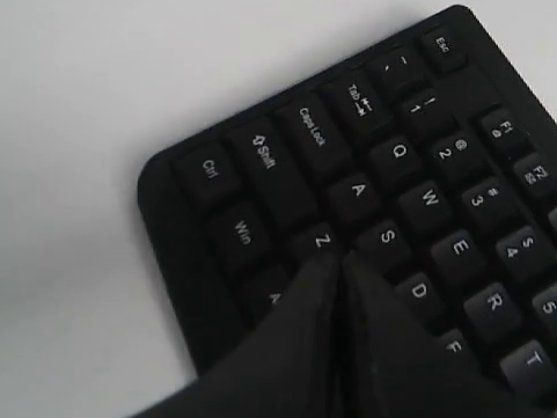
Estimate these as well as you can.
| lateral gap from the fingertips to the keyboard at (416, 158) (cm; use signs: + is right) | 3 |
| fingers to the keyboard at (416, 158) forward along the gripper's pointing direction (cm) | 8 |
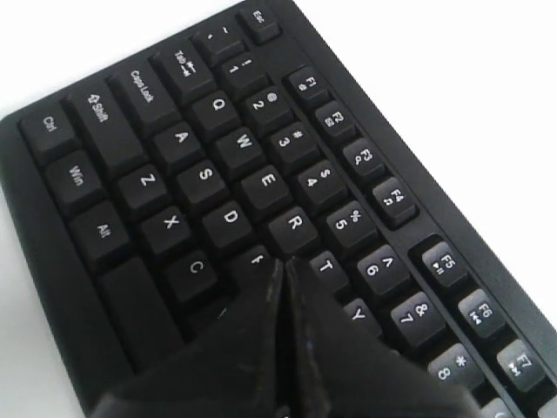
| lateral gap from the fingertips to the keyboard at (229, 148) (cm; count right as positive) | -2 |
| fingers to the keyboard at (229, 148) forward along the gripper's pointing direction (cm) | 6 |
